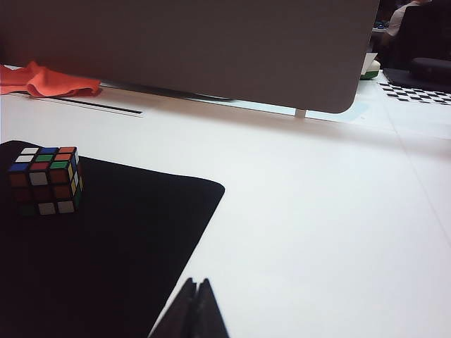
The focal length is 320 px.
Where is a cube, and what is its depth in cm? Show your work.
Position in the image: (46, 181)
Edge pixels: (44, 147), (47, 215)
Size in the image = sqrt((47 - 44)^2 + (215 - 147)^2) = 68 px
Real size: about 7.7 cm
Distance from the camera = focal length * real size / size in the image = 320 * 7.7 / 68 = 36.2 cm
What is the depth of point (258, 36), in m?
0.643
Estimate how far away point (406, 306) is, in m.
0.285
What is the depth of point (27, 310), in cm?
25.3
